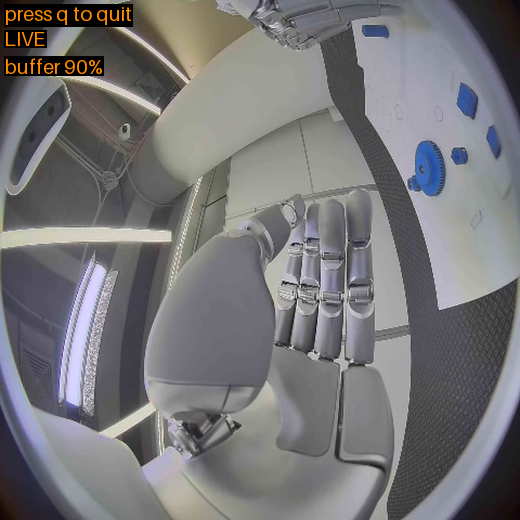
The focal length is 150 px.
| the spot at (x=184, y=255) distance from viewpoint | 1690 mm |
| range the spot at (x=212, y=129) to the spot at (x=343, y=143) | 1198 mm |
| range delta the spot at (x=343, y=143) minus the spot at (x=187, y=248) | -678 mm |
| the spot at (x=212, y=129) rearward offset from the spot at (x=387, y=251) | 290 mm |
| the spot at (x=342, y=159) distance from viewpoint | 1038 mm |
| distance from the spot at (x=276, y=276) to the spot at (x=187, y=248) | 1318 mm |
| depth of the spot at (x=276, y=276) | 976 mm |
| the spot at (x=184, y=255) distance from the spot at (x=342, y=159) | 1892 mm |
